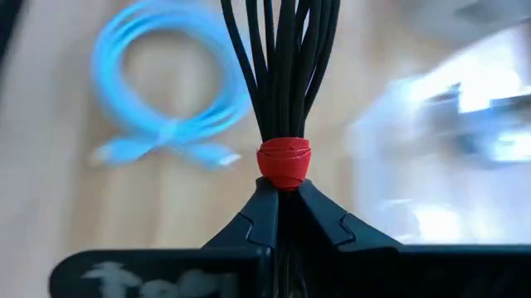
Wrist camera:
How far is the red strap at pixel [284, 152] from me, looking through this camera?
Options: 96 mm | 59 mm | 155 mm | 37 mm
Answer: 96 mm
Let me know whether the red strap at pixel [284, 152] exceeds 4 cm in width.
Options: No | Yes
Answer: No
